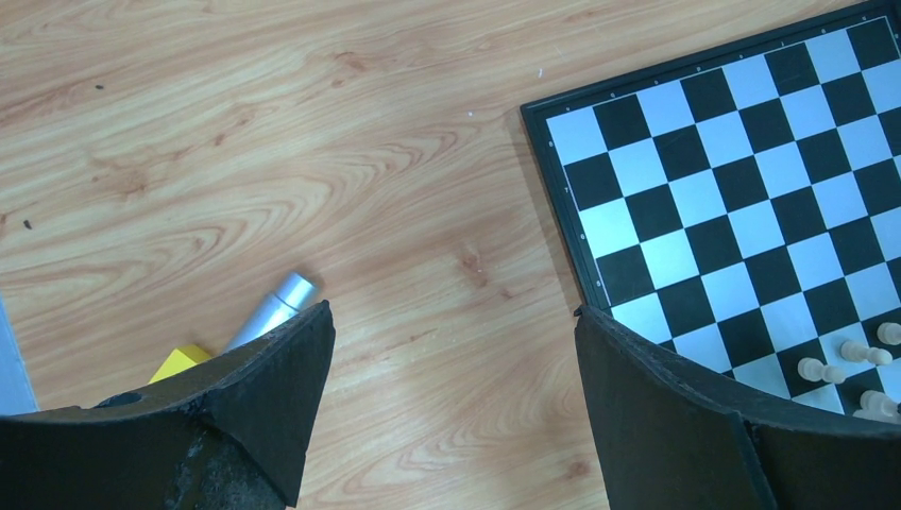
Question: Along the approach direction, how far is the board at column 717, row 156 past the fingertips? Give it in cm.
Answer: about 19.3 centimetres

